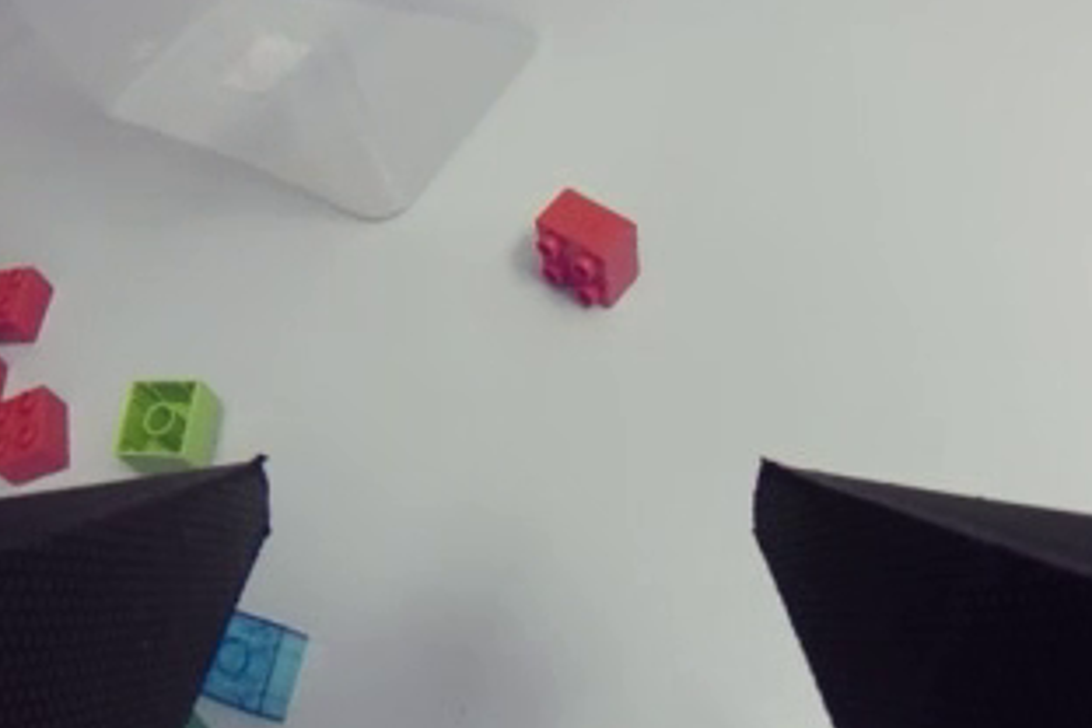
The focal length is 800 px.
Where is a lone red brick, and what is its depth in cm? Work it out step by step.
Position in the image: (589, 246)
Opposite edges: (538, 228), (635, 276)
Size in pixels = sqrt((635 - 538)^2 + (276 - 228)^2) = 108 px
Actual size ≈ 4.0 cm
Distance = focal length * actual size / size in pixels = 800 * 4.0 / 108 = 29.6 cm
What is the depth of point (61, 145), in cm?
41.2
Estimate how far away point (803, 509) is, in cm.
9.1
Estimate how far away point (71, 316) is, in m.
0.332
